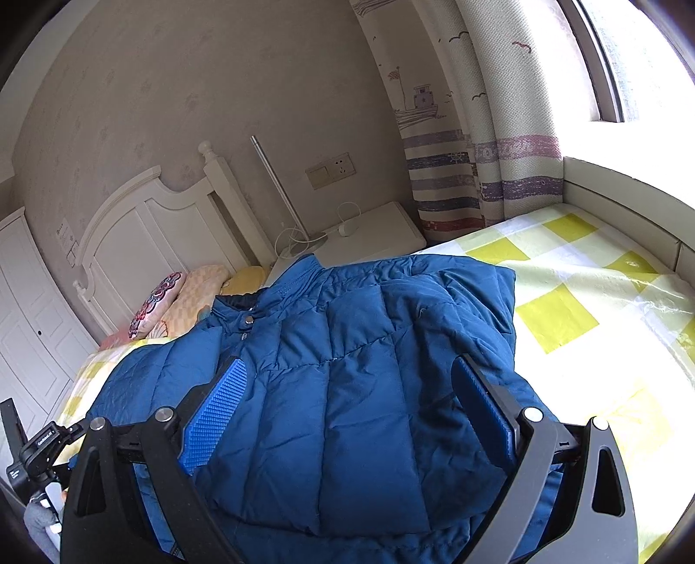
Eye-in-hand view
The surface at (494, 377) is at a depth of 11.5 cm.
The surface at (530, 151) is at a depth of 25.6 cm.
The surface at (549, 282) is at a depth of 19.3 cm.
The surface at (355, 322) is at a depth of 19.5 cm.
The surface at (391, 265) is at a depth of 27.7 cm.
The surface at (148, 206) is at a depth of 92.7 cm.
